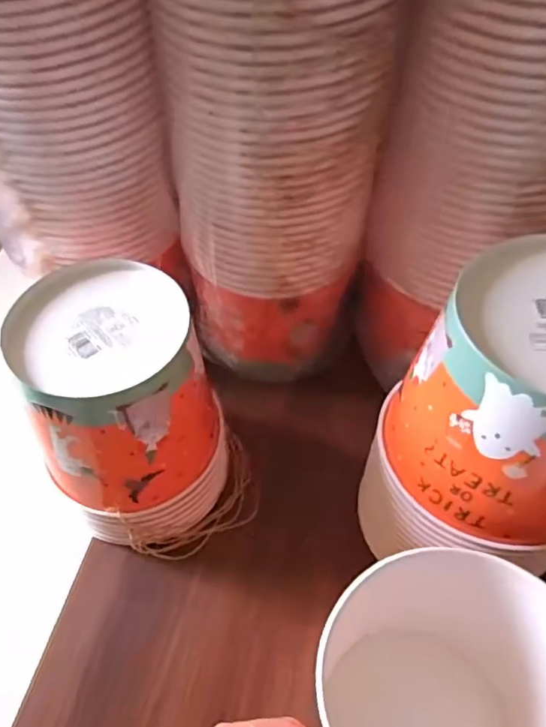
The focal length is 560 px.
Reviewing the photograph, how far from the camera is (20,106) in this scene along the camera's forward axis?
1.353 ft

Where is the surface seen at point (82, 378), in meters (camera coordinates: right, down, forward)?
(-0.127, 0.011, 0.362)

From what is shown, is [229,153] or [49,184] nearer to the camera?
[229,153]

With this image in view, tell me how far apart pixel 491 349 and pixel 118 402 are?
0.224 metres

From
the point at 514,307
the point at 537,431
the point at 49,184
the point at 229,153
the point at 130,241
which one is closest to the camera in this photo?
the point at 537,431

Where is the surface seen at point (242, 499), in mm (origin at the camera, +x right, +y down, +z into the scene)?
(-29, 131, 513)

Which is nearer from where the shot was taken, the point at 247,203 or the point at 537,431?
the point at 537,431

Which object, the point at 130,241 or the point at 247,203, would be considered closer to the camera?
the point at 247,203

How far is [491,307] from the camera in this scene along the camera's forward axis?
342 millimetres

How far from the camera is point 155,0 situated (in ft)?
1.287

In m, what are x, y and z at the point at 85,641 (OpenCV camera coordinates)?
(-0.154, 0.230, 0.418)

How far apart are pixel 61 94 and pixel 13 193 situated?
0.314 feet

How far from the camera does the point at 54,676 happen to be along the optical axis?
0.397 metres

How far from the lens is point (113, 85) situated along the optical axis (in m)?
0.431

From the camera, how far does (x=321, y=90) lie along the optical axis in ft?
1.286

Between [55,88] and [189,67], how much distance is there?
101mm

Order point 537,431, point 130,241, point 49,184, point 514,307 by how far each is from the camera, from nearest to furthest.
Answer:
point 537,431 → point 514,307 → point 49,184 → point 130,241

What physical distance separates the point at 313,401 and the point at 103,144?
1.027 ft

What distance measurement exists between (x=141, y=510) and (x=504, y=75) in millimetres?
378

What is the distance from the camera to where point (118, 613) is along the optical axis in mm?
436

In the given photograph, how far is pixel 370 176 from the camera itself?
464 mm

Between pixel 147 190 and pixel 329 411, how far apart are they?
0.273m

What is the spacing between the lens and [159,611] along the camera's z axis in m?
0.441
